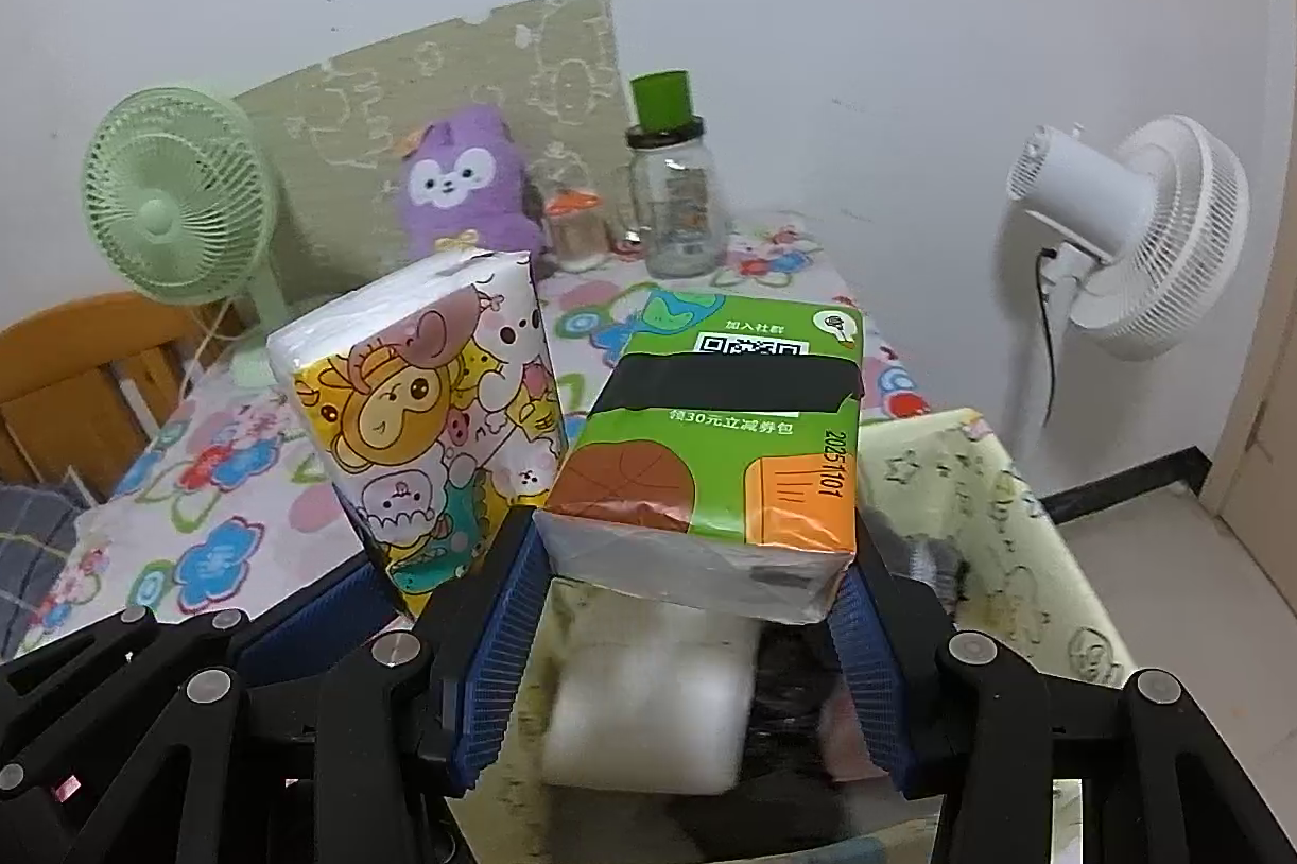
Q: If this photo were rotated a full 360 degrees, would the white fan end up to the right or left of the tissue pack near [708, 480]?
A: right
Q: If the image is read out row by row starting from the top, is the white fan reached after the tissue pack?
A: no
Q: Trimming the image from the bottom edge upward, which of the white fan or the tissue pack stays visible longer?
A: the white fan
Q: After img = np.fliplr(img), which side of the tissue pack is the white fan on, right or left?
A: left
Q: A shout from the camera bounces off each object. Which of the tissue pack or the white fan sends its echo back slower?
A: the white fan
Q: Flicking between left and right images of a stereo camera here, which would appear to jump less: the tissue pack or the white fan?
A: the white fan
